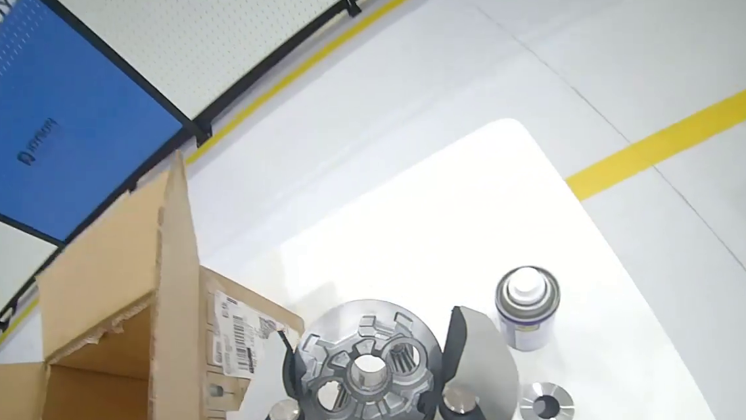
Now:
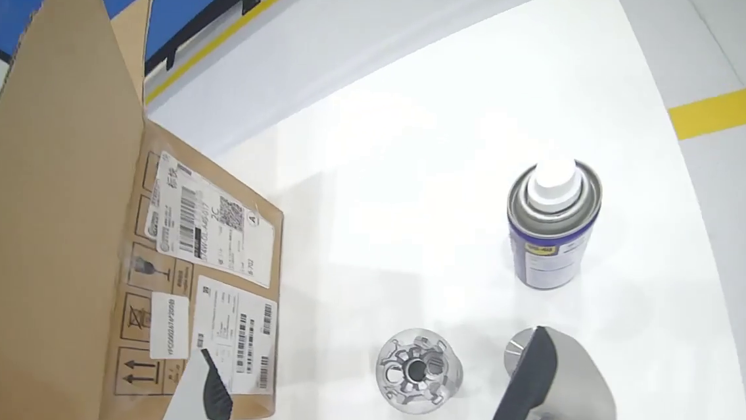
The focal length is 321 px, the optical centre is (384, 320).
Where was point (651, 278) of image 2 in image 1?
[602, 327]
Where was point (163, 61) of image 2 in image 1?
[127, 190]
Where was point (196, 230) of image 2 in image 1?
[247, 349]
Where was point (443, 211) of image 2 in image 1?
[439, 302]
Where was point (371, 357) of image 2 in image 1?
out of view
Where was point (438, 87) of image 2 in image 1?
[412, 211]
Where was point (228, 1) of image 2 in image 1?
[182, 137]
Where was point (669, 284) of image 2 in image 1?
[616, 328]
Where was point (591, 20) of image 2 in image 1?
[511, 152]
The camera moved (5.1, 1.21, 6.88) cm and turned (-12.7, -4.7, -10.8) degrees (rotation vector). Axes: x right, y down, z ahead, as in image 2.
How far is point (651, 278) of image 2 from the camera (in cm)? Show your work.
Match in image 1: (602, 327)
Lens distortion: too large to triangulate
Depth by eye ≈ 20.9 cm
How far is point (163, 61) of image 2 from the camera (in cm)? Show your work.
Match in image 1: (127, 190)
Lens distortion: too large to triangulate
Depth by eye ≈ 194.5 cm
